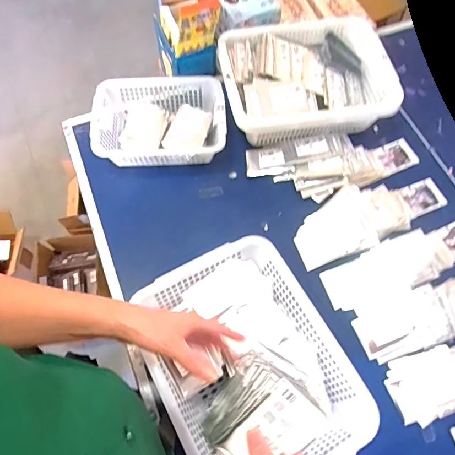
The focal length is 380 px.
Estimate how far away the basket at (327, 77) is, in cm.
85.1
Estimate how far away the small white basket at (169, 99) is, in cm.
82.1
